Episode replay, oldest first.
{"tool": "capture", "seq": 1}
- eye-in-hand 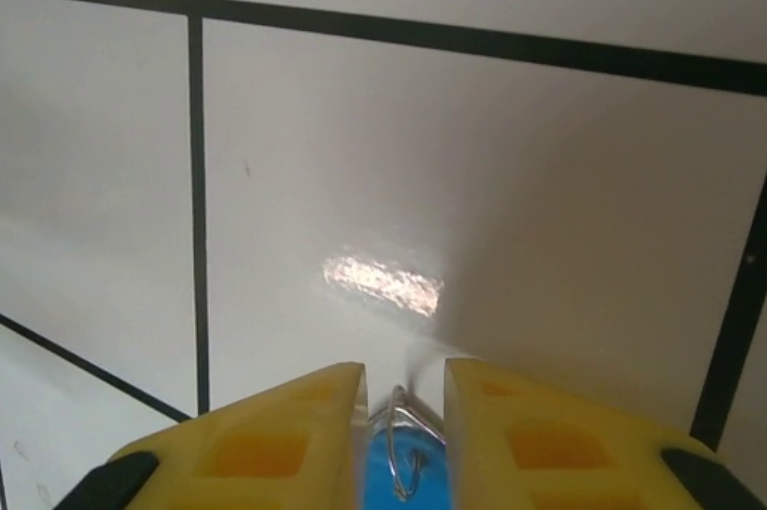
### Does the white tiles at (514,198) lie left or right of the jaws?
right

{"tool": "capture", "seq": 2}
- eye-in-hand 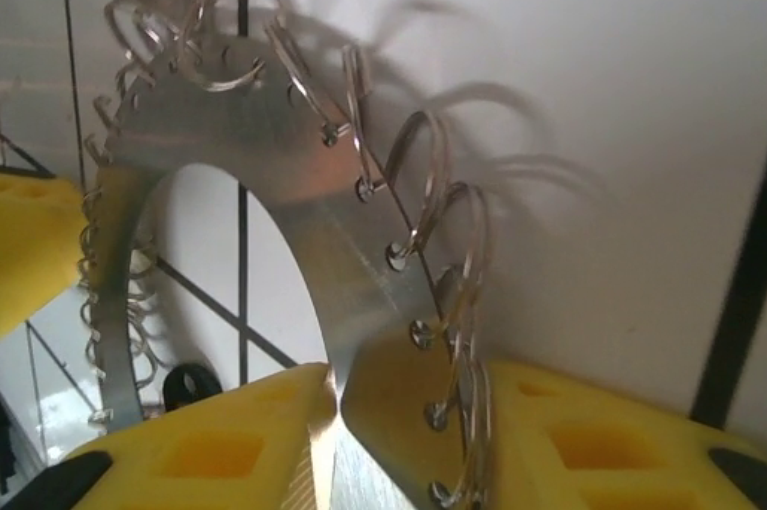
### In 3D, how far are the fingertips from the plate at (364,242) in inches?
1.0

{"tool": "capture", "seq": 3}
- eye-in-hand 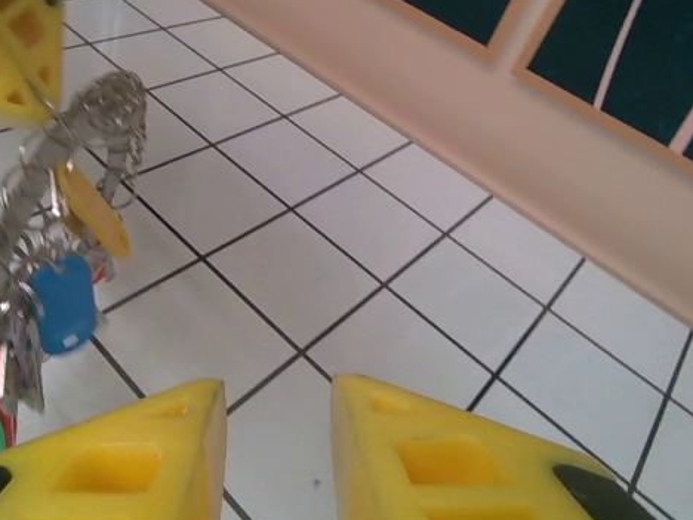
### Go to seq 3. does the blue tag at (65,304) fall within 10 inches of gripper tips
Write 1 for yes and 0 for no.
1

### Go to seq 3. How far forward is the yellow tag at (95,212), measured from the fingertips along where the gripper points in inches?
4.4

